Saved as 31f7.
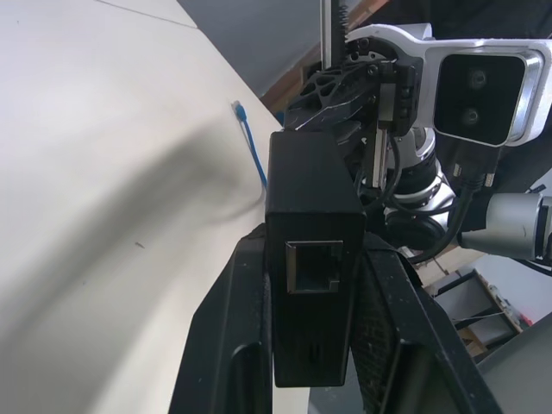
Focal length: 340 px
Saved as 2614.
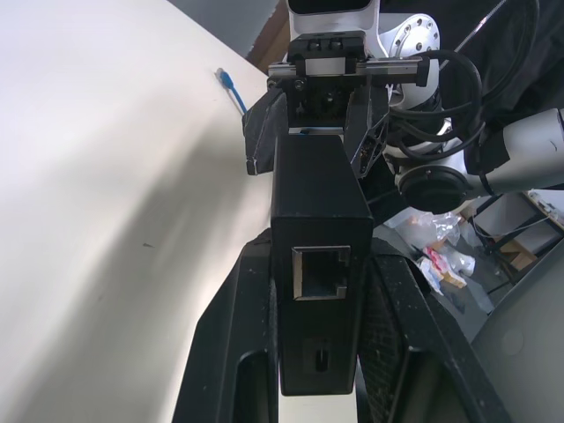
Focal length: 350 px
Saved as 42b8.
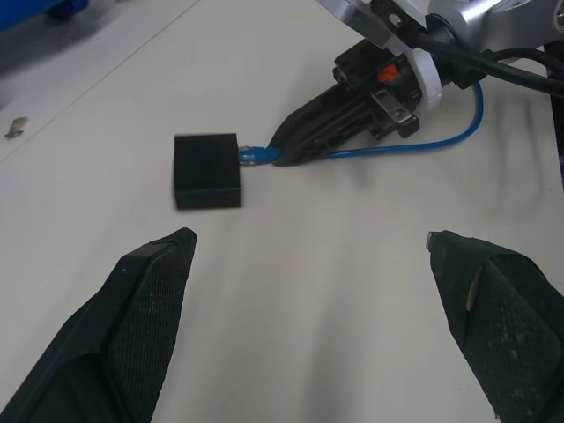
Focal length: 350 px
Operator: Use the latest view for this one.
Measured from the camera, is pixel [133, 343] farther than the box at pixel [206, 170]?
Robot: No.
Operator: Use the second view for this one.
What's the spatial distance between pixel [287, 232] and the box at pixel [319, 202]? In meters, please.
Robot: A string stretched from pixel [287, 232] to the box at pixel [319, 202] would measure 0.010 metres.
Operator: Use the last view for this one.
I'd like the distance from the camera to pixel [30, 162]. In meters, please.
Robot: Pixel [30, 162] appears at a camera distance of 0.250 metres.
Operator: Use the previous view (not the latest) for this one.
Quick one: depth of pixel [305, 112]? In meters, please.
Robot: Pixel [305, 112] appears at a camera distance of 0.187 metres.
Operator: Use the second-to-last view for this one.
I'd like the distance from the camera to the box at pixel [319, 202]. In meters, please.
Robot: From the lens, the box at pixel [319, 202] is about 0.074 metres away.
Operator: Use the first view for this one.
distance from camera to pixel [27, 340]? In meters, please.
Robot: Relative to the camera, pixel [27, 340] sits at a depth of 0.138 metres.
